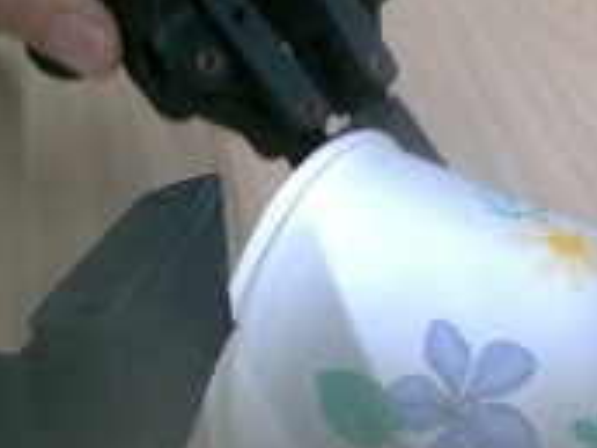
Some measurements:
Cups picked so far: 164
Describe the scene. A white cup printed with purple and yellow flowers and green leaves lies tilted in view above a light wood-look surface. Dark gripper parts are close to its rim, and part of a person's hand shows at the top left.
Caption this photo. A dark gripper reaches around the rim of a white paper cup with a floral print.
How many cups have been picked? 164 cups
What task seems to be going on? A gripper seems to be grasping or handling a paper cup by its rim.
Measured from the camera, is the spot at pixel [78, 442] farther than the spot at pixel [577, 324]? No
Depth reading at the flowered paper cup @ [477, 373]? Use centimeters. 9.2 cm
